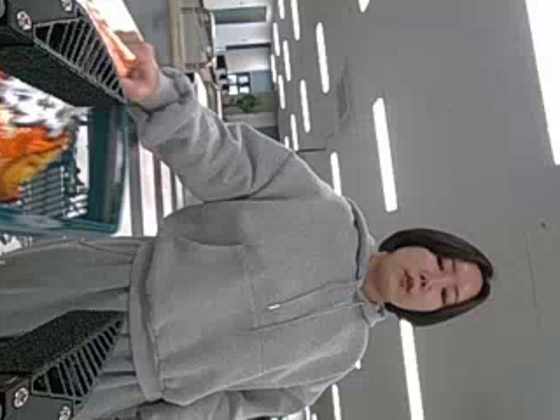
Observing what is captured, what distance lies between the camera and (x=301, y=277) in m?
0.76

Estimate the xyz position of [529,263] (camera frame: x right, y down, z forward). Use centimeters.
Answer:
(141.1, 30.3, 219.9)

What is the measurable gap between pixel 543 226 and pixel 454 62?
137.3 cm

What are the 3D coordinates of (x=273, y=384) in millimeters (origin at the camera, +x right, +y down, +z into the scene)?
(-14, 359, 782)

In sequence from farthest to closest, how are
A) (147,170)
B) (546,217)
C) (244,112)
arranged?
(244,112) → (147,170) → (546,217)

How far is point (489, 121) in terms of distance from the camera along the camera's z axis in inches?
96.53

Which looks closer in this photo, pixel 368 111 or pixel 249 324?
pixel 249 324

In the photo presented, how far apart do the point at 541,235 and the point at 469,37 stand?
1.39 m

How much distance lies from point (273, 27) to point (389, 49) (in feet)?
13.61

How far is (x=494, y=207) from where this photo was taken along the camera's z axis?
2.47m

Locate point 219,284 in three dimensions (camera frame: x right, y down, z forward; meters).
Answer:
(-0.113, 0.138, 0.702)

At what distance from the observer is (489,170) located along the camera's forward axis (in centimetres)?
249.3

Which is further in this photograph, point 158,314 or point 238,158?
point 238,158

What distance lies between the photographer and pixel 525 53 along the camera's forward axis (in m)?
2.09

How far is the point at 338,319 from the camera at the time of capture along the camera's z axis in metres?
0.80

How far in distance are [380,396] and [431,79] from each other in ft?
13.65

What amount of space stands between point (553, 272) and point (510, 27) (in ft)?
4.53

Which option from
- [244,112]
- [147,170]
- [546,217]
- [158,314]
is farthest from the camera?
[244,112]

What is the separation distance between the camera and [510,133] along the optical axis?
2.27 m

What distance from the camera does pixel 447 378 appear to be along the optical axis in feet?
10.80

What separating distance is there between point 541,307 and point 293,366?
1987mm

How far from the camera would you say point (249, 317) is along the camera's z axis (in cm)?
72.5

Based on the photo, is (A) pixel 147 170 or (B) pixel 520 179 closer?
(B) pixel 520 179
